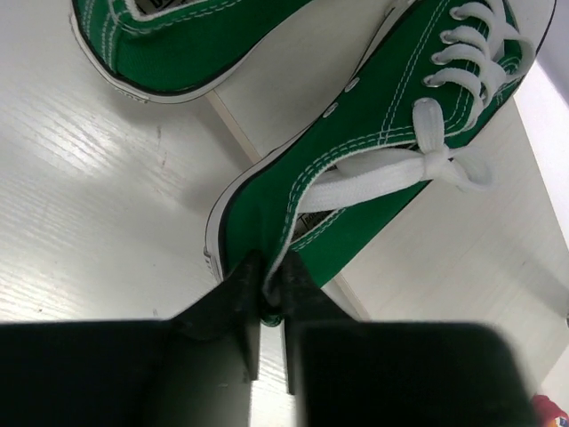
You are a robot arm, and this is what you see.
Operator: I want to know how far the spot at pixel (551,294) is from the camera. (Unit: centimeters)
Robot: 31.5 cm
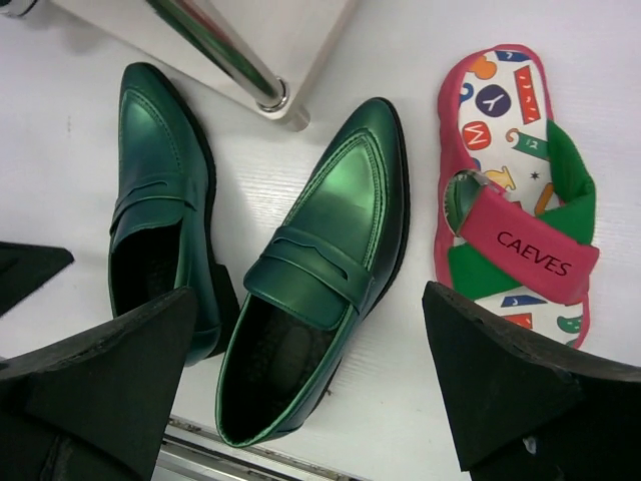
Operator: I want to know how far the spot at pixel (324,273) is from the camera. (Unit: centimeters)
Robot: 29.7 cm
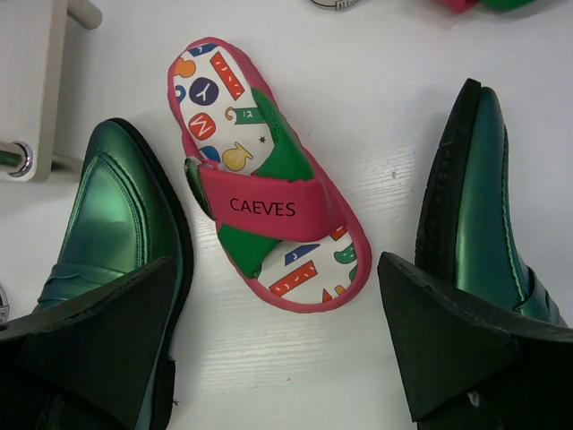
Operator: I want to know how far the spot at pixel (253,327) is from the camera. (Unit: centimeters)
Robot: 32.2 cm
